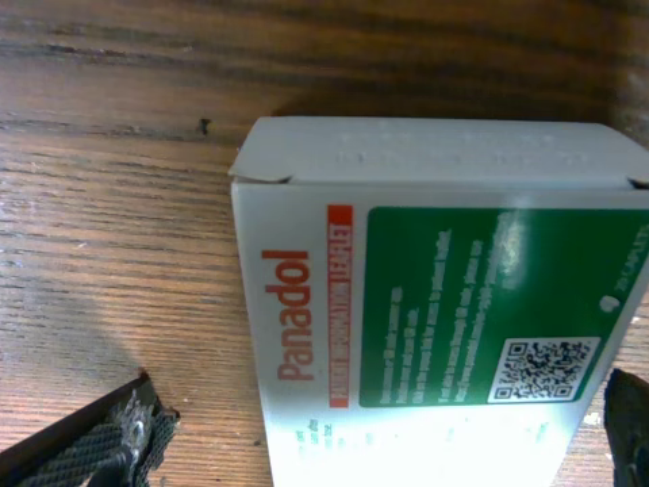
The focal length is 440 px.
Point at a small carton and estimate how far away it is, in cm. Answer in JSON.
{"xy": [453, 241], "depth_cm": 4.9}
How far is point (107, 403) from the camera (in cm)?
7.7
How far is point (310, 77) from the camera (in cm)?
6.3
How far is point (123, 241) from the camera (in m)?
0.08
